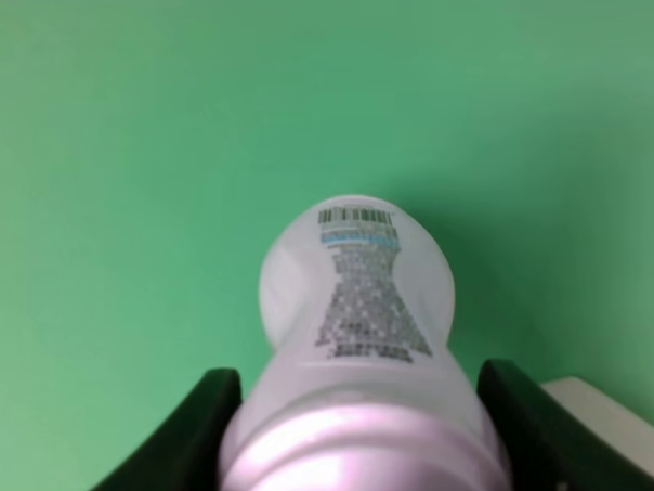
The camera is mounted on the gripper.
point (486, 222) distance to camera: 13 inches
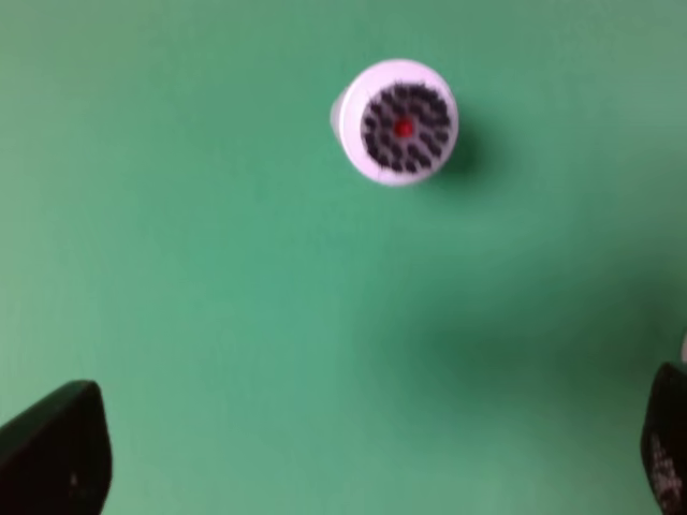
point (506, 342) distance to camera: 14 inches
